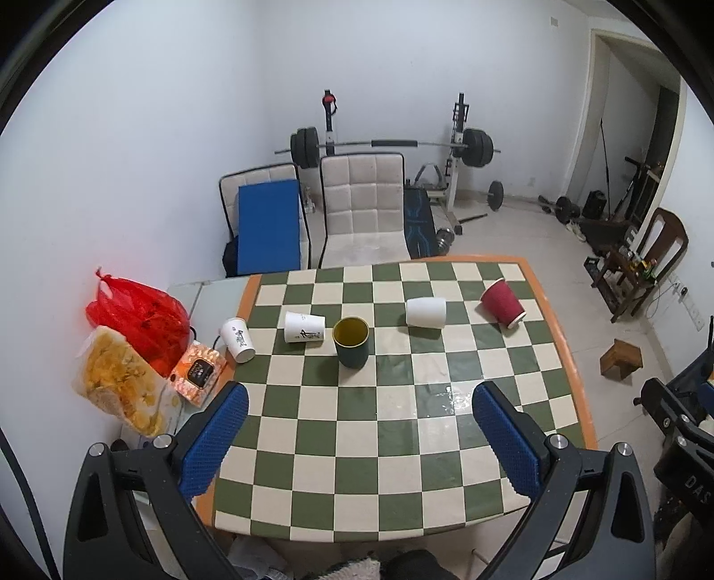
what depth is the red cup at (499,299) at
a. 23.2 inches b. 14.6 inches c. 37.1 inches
a
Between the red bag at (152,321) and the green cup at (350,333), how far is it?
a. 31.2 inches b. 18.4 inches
b
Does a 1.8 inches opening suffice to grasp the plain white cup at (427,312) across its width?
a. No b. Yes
a
